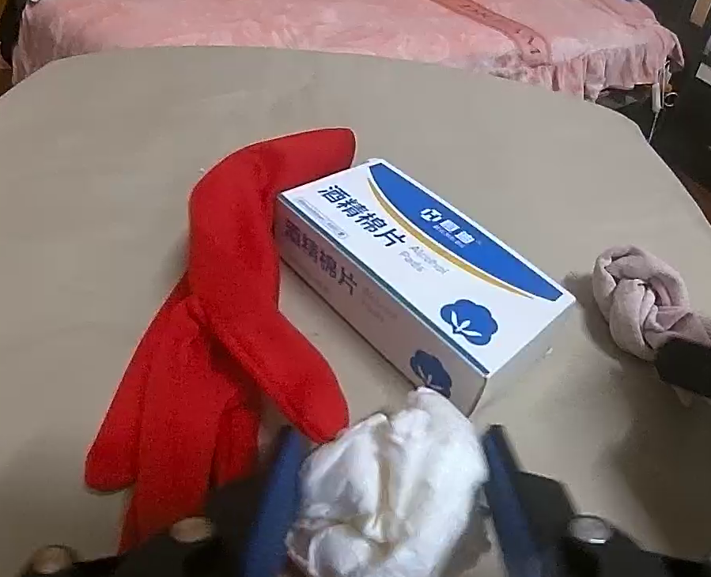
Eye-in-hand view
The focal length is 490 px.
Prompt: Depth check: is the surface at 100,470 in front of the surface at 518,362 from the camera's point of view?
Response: yes

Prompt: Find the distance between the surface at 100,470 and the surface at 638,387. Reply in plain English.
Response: Close to 19.7 centimeters.

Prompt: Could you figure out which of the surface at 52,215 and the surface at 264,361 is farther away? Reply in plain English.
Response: It's the surface at 52,215.

